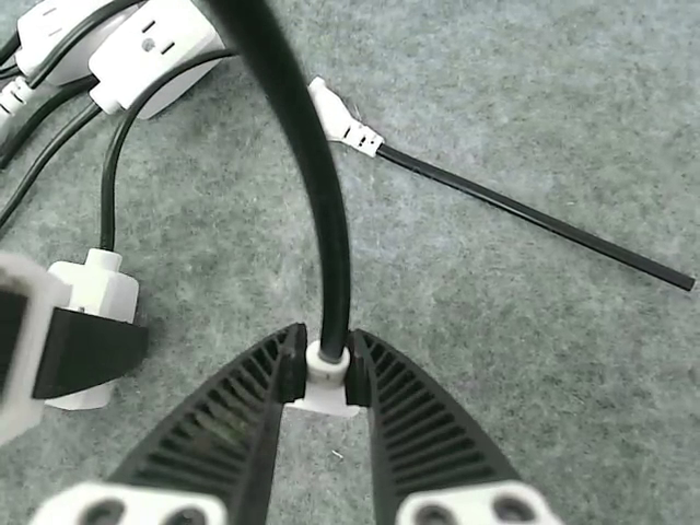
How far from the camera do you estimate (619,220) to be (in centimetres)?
19.2

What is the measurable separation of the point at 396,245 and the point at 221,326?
0.246 feet

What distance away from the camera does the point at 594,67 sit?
213mm

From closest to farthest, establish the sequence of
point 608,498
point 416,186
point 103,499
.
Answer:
point 103,499, point 608,498, point 416,186

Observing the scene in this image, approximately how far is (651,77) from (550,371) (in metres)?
0.133

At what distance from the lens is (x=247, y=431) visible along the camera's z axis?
90 millimetres

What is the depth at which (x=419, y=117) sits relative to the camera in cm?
21.1

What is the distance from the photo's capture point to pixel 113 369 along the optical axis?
159 millimetres

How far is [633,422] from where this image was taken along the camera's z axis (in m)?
0.171

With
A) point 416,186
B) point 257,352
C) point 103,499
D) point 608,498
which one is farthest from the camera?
point 416,186

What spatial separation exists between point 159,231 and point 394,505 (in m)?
0.160

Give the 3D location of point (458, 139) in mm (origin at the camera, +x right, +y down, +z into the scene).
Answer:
(47, -49, 207)

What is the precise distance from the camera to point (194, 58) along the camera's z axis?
0.203 m

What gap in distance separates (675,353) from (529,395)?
54 millimetres

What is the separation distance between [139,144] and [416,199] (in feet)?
0.402

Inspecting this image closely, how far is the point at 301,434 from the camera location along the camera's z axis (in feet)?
0.582

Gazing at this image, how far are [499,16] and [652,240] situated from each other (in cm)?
11.7

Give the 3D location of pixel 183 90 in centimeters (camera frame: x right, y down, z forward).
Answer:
(-6.9, -7.2, 21.4)

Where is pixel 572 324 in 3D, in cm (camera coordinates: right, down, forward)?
(8.3, 2.4, 18.2)

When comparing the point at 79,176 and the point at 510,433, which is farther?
the point at 79,176

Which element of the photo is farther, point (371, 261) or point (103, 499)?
point (371, 261)

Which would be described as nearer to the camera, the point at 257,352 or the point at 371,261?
the point at 257,352

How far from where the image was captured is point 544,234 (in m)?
0.193
